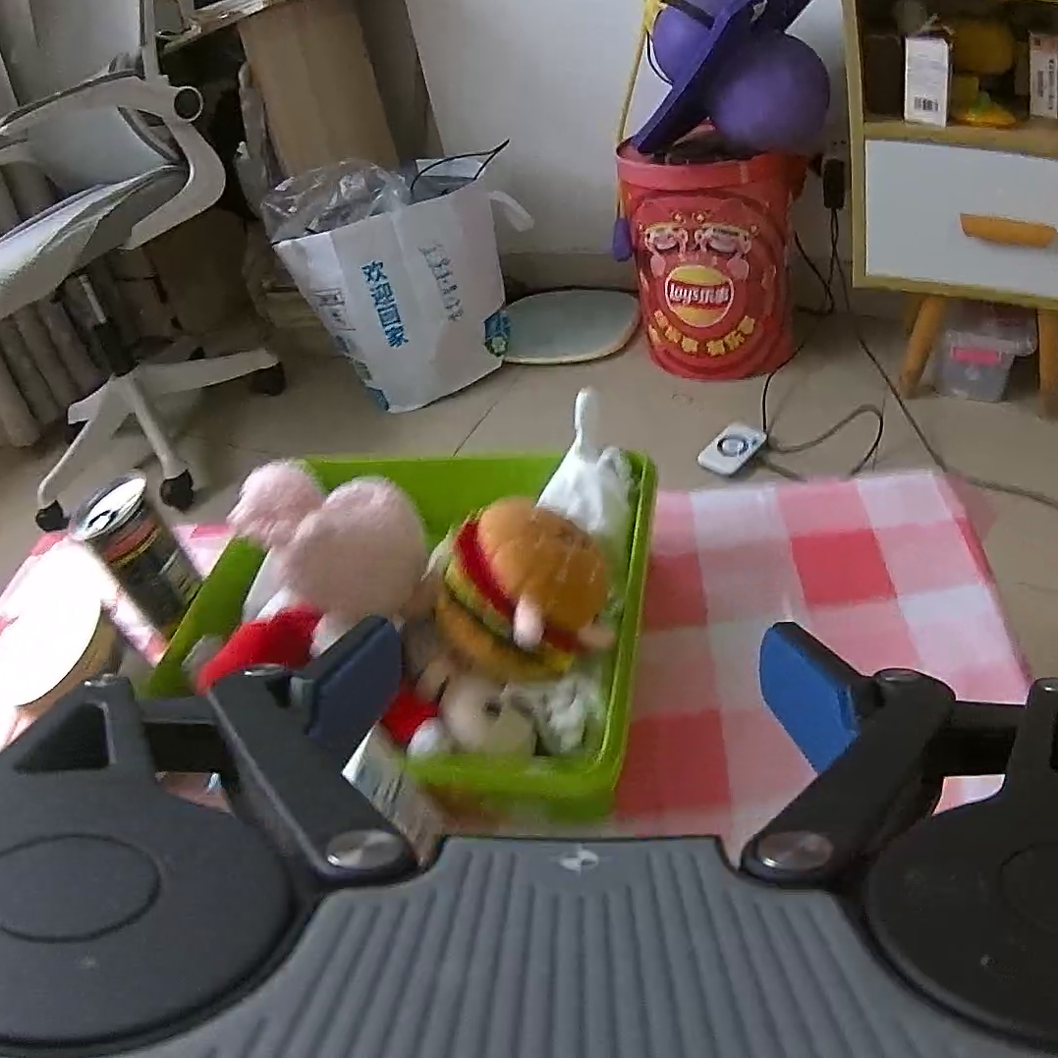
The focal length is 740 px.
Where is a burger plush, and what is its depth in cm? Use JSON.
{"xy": [525, 589], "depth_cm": 29.8}
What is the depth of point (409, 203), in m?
1.094
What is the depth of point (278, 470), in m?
0.322
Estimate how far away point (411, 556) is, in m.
0.335
